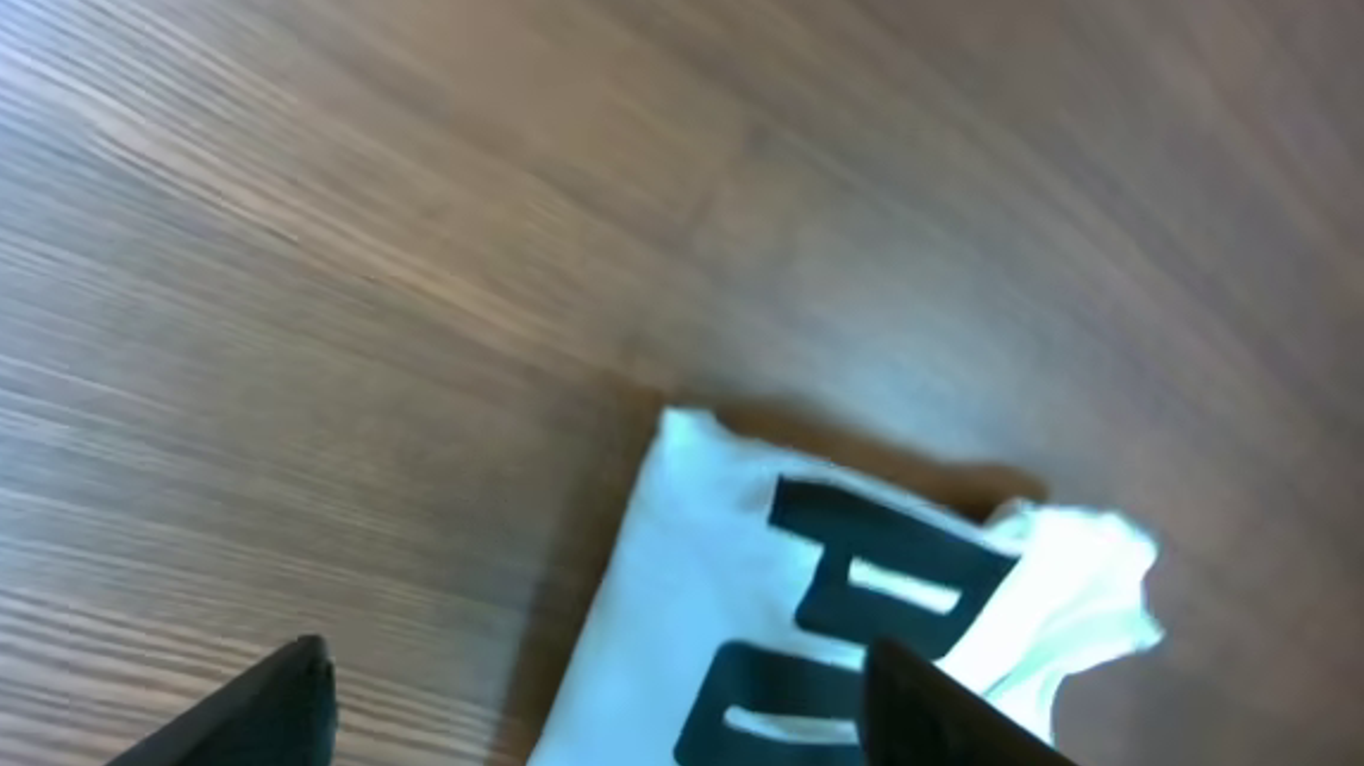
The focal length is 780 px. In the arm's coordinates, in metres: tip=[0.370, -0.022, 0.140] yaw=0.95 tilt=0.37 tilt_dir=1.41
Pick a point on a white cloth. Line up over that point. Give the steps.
White cloth: at (779, 550)
Where the gripper would land: (433, 373)
Offset right in the picture ≈ 0.100 m
Offset up in the picture ≈ -0.055 m
Picture right, in the arm's axes = (cos(yaw), sin(yaw)) = (cos(0.95), sin(0.95)) = (0.582, 0.813)
Picture up, in the arm's axes = (-sin(yaw), cos(yaw)) = (-0.813, 0.582)
Move = offset right × picture right + offset up × picture up = 0.100 × (0.582, 0.813) + (-0.055) × (-0.813, 0.582) = (0.103, 0.049) m
Target = tip + move = (0.370, -0.022) + (0.103, 0.049) = (0.473, 0.027) m
Distance to move = √(0.103² + 0.049²) = 0.114 m
Lined up to begin with (within 0.02 m)? 0.114 ≥ 0.02, so no
